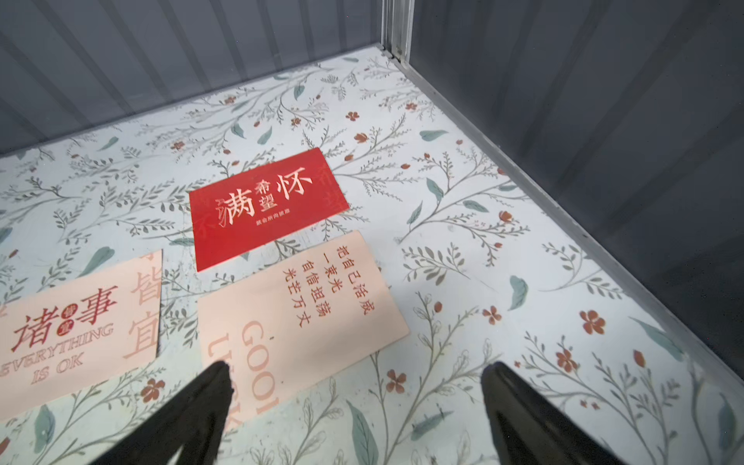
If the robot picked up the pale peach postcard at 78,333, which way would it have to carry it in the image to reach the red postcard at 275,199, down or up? up
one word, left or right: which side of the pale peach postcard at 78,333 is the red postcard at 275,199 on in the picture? right
